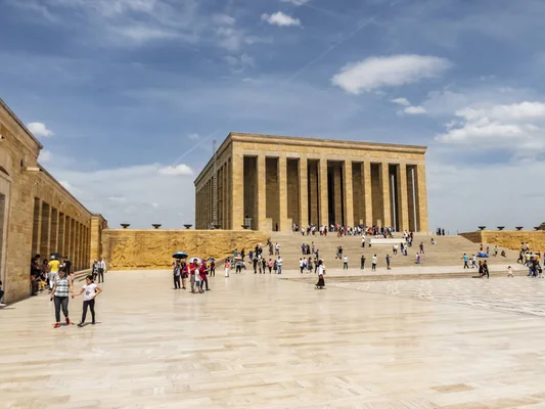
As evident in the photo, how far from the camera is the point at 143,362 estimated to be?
18.6 ft

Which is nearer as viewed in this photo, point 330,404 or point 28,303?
point 330,404

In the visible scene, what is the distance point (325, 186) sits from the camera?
4489 centimetres

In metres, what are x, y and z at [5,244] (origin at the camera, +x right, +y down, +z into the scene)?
(-7.68, 1.16, 12.61)

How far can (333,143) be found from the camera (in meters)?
45.1

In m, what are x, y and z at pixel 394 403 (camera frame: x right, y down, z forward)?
(1.15, 1.87, 4.04)

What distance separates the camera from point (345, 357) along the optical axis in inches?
229

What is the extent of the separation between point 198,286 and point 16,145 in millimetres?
7470

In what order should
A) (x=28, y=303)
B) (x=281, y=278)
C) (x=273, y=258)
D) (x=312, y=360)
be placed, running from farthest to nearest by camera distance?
(x=273, y=258) > (x=281, y=278) > (x=28, y=303) > (x=312, y=360)

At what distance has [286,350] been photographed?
627cm

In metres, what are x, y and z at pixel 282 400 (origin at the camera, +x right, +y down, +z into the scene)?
(0.10, 1.88, 4.14)

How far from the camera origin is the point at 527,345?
640 cm

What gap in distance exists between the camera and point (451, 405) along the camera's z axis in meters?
3.96

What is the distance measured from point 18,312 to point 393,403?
10.2 metres

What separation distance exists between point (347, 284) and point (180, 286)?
287 inches

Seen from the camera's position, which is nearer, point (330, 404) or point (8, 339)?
point (330, 404)

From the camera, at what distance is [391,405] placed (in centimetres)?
399

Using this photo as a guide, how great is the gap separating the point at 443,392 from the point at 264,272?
912 inches

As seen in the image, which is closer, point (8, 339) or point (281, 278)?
point (8, 339)

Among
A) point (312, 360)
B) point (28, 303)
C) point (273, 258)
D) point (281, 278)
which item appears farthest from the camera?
point (273, 258)

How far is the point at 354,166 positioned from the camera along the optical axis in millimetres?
49081

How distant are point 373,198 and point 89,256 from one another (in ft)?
101

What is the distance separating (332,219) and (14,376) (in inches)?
1877
